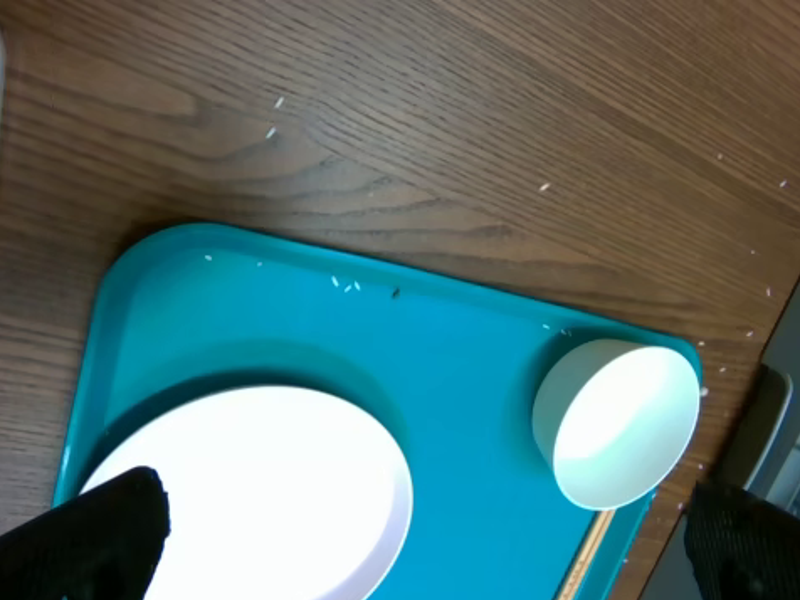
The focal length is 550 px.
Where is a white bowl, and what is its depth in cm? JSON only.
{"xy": [615, 412], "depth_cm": 39.9}
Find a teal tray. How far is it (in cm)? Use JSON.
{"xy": [227, 313], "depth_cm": 27.8}
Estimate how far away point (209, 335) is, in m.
0.278
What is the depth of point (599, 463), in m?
0.394
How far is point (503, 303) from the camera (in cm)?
33.8
